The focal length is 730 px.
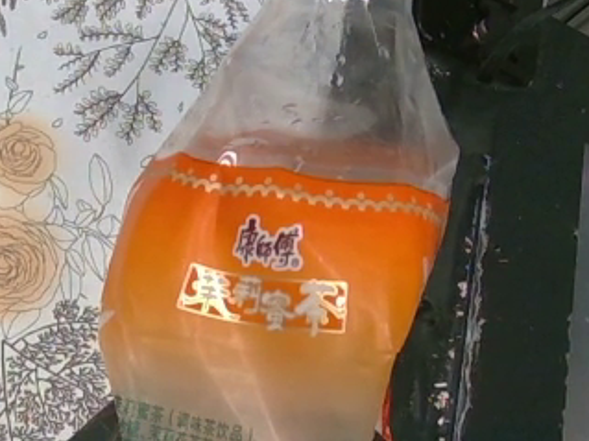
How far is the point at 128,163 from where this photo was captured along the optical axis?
28.5 cm

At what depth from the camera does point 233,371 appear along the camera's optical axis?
0.095m

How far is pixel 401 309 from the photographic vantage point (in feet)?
0.319

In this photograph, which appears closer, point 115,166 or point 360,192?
point 360,192

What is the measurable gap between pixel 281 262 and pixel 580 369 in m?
0.286

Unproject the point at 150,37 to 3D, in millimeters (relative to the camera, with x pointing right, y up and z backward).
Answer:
(-60, 75, -307)

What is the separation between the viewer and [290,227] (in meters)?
0.099

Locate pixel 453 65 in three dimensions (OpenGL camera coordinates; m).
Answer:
(0.076, 0.074, -0.369)

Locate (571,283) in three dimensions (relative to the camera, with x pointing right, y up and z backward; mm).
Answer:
(132, -31, -355)

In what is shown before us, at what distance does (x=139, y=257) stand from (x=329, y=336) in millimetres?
30

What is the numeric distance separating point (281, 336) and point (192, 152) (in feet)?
0.104

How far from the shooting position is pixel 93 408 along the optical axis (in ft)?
0.815

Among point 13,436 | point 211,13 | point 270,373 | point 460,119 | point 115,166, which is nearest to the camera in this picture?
point 270,373

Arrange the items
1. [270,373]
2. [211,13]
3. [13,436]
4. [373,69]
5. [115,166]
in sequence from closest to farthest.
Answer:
1. [270,373]
2. [373,69]
3. [13,436]
4. [115,166]
5. [211,13]

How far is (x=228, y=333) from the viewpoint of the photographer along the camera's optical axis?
0.096 m

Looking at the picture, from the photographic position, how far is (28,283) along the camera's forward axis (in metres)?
0.254

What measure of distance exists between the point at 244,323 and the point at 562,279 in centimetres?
28.9

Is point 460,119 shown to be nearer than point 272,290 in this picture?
No

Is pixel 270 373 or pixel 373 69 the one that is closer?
pixel 270 373

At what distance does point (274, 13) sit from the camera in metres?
0.125

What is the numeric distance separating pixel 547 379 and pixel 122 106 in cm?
22.1

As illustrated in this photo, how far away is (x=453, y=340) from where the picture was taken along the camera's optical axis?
12.62 inches
